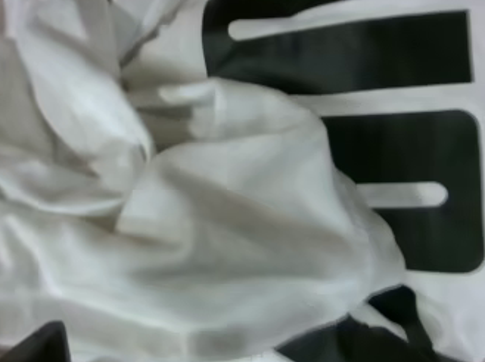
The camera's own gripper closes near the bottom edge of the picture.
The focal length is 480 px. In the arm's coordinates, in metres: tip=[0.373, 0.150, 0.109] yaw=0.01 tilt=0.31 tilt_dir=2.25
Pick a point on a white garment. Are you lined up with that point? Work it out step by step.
White garment: pixel (95, 106)
Going straight down, the gripper lands at: (256, 254)
Gap right in the image ≈ -0.061 m
Gap up in the image ≈ 0.043 m
Image right, in the arm's axes = (cos(yaw), sin(yaw)) = (cos(0.01), sin(0.01)) = (1.000, 0.010)
Image up, in the arm's axes = (-sin(yaw), cos(yaw)) = (-0.010, 1.000)
Move = gap right · image right + gap up · image up = -0.061 · (1.000, 0.010) + 0.043 · (-0.010, 1.000) = (-0.061, 0.042) m
New position = tip + move = (0.373, 0.150) + (-0.061, 0.042) = (0.312, 0.192) m
Length of the move = √((-0.061)² + 0.042²) = 0.074 m
Lined up (within 0.02 m)? 0.074 ≥ 0.02, so no
